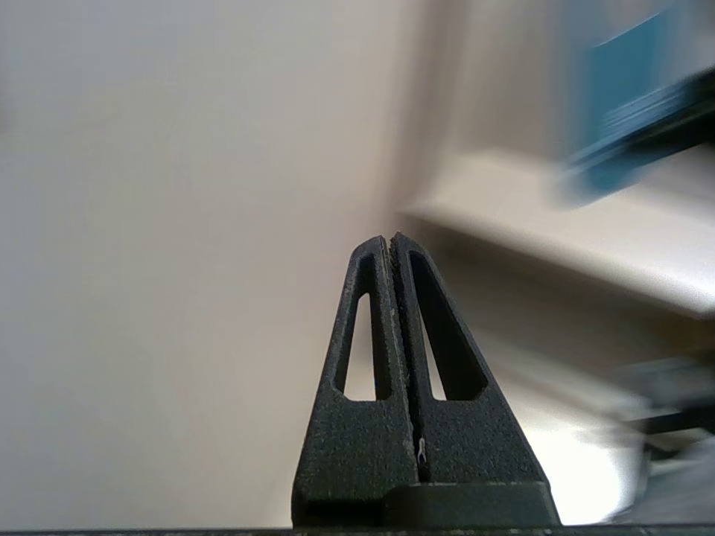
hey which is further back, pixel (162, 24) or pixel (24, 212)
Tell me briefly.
My answer is pixel (162, 24).
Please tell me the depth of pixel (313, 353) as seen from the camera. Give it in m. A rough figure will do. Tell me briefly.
The depth is 0.81 meters.
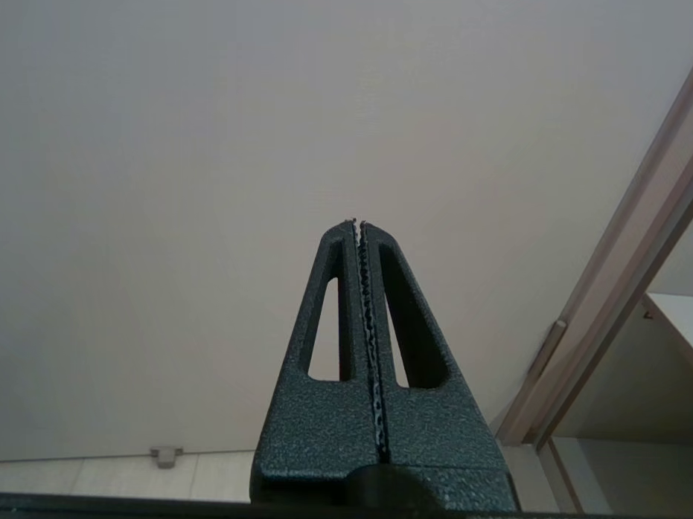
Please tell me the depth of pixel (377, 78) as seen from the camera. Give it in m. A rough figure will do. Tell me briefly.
The depth is 0.47 meters.
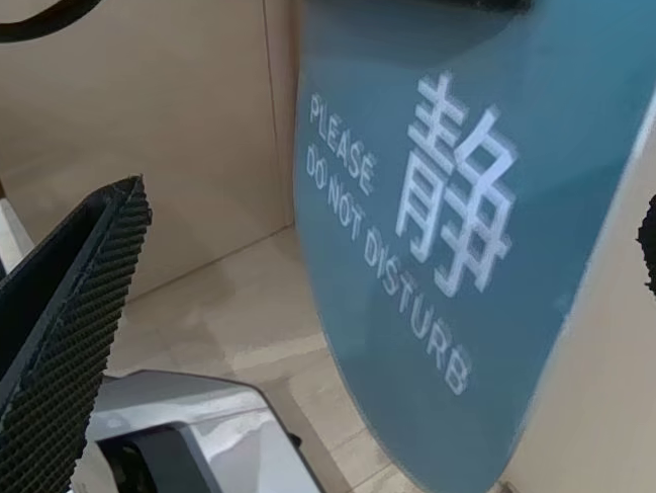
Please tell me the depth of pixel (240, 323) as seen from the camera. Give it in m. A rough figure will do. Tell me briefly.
The depth is 1.08 meters.
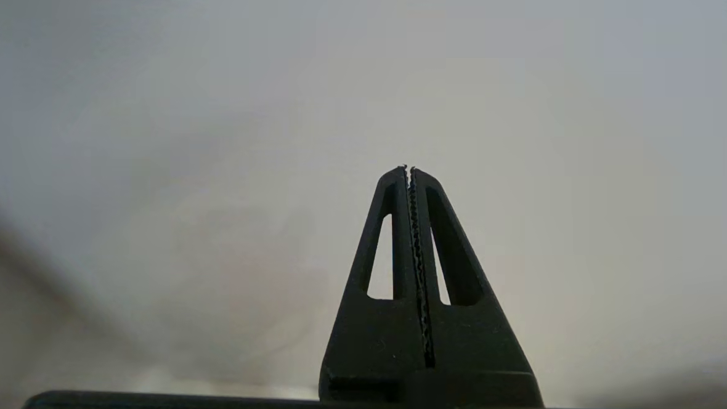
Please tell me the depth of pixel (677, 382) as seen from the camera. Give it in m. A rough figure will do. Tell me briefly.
The depth is 0.61 meters.
